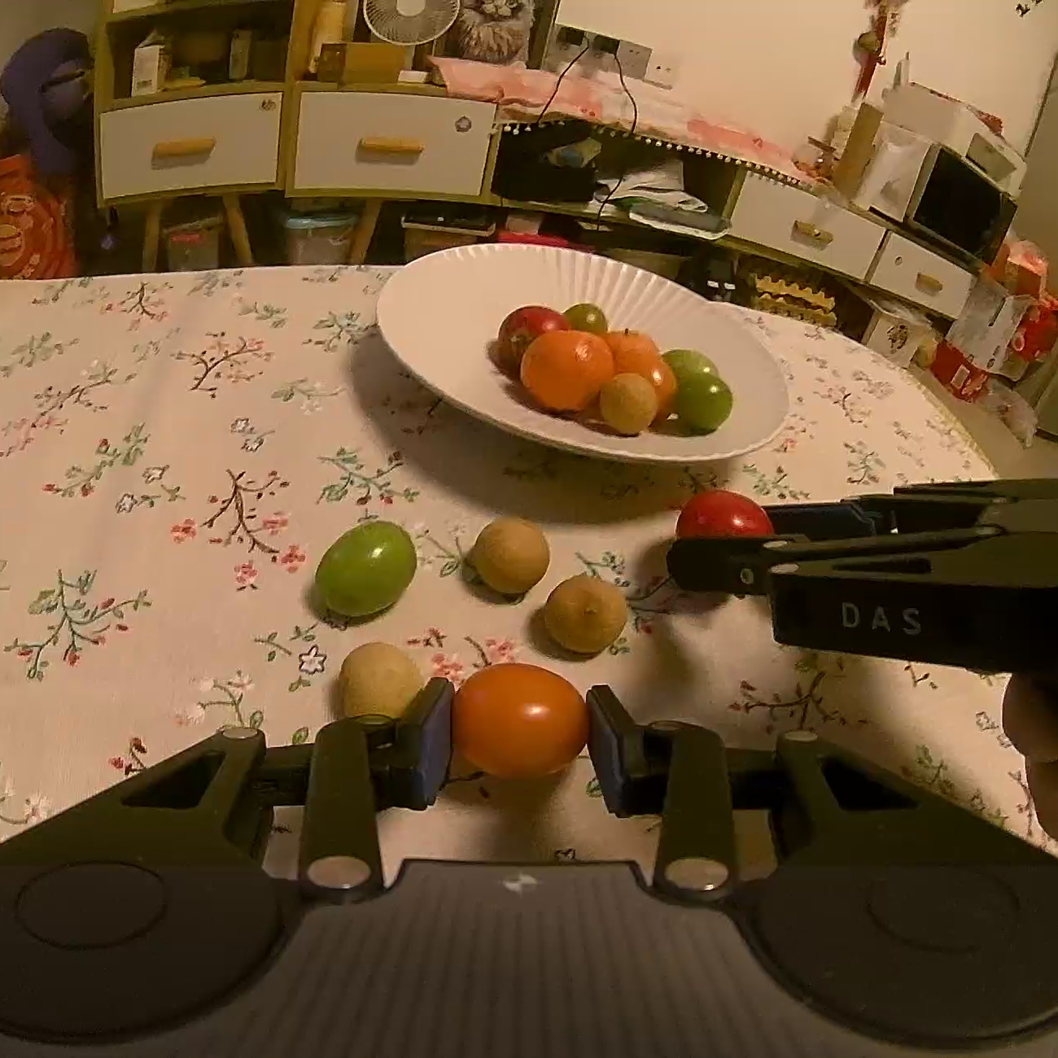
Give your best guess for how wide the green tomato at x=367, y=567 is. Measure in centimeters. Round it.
Approx. 3 cm.

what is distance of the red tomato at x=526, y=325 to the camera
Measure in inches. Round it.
Approx. 11 in.

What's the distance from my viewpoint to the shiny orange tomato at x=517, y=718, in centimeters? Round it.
Approx. 13 cm.

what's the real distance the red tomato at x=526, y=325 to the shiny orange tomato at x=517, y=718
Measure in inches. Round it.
Approx. 8 in.

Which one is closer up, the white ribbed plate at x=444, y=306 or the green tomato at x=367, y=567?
The green tomato.

